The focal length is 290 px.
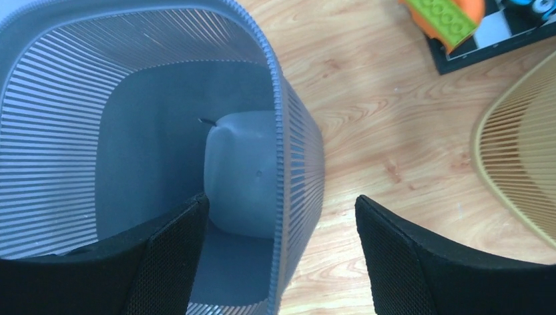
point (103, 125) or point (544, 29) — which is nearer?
point (103, 125)

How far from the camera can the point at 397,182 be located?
399mm

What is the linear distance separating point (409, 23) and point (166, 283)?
440mm

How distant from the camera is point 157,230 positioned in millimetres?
93

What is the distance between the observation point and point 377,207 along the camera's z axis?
0.120 m

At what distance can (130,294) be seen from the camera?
72 millimetres

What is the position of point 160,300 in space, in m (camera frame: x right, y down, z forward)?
(-0.037, 0.045, 0.089)

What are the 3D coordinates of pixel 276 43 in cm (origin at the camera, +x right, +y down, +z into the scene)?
(-0.2, -18.1, 45.7)

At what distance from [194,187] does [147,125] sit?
0.136m

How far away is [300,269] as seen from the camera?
1.430ft

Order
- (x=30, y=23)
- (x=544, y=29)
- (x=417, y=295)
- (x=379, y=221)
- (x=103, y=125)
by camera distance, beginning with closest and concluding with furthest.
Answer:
(x=417, y=295) → (x=379, y=221) → (x=30, y=23) → (x=103, y=125) → (x=544, y=29)

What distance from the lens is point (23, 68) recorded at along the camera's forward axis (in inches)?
9.05

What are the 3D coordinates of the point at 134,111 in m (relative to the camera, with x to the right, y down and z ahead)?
(-0.159, -0.051, 0.322)

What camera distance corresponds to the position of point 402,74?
40.0cm

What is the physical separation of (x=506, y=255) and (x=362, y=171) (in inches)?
8.16

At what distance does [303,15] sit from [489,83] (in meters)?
0.278

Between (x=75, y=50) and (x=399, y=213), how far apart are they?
40.9 centimetres

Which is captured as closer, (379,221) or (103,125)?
(379,221)

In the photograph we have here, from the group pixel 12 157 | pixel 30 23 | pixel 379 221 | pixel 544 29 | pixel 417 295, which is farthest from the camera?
pixel 544 29

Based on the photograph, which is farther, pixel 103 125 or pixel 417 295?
pixel 103 125

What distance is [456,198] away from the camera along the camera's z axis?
0.376 meters

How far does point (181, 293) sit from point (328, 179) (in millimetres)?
339

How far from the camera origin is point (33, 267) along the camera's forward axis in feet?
0.150
